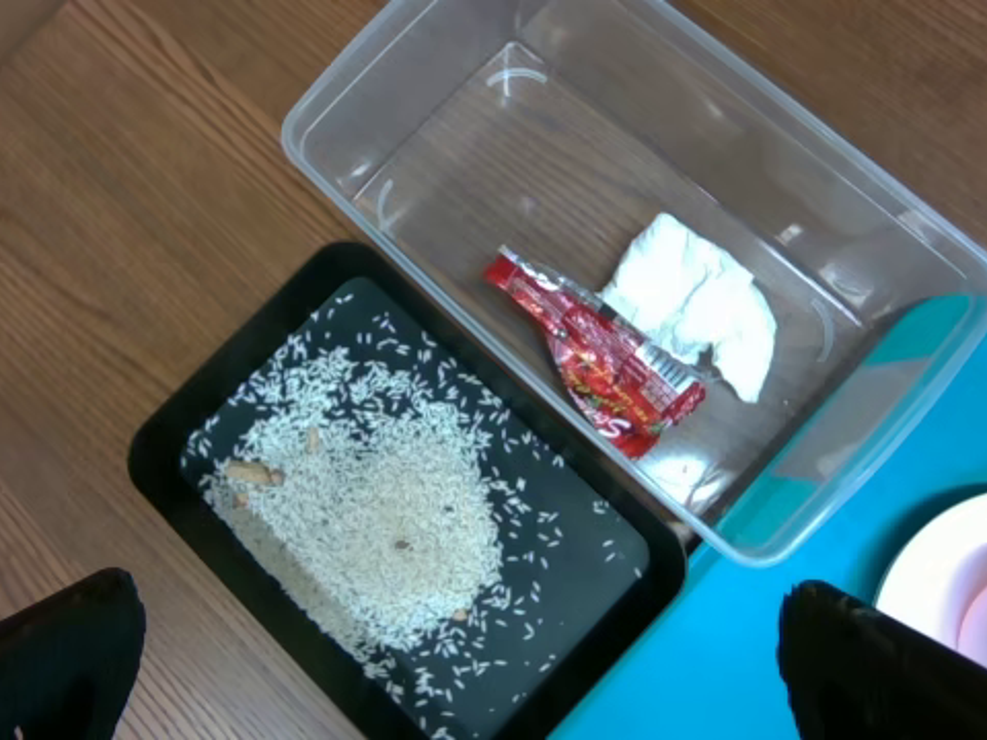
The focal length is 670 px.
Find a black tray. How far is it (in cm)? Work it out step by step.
Pixel: (346, 260)
Endpoints: (232, 340), (580, 695)
Apparent size = sqrt((580 - 232)^2 + (695 - 340)^2) = 497 px
True size: about 28.4 cm
Distance from the camera = focal length * true size / apparent size = 670 * 28.4 / 497 = 38.3 cm
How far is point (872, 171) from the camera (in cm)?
31.0
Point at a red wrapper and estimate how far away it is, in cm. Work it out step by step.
Pixel: (634, 389)
Endpoints: (491, 264), (671, 424)
Apparent size = sqrt((671 - 491)^2 + (424 - 264)^2) = 241 px
True size: about 13.2 cm
Distance from the camera = focal length * true size / apparent size = 670 * 13.2 / 241 = 36.7 cm
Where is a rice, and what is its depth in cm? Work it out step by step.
Pixel: (369, 533)
Endpoints: (250, 380), (471, 601)
Apparent size = sqrt((471 - 250)^2 + (601 - 380)^2) = 313 px
True size: about 18.9 cm
Distance from the camera = focal length * true size / apparent size = 670 * 18.9 / 313 = 40.5 cm
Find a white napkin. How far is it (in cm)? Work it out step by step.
Pixel: (679, 290)
Endpoints: (625, 254), (772, 351)
Apparent size = sqrt((772 - 625)^2 + (351 - 254)^2) = 176 px
True size: about 9.9 cm
Distance from the camera = focal length * true size / apparent size = 670 * 9.9 / 176 = 37.7 cm
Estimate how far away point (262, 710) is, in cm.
38.8
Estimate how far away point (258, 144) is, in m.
0.444
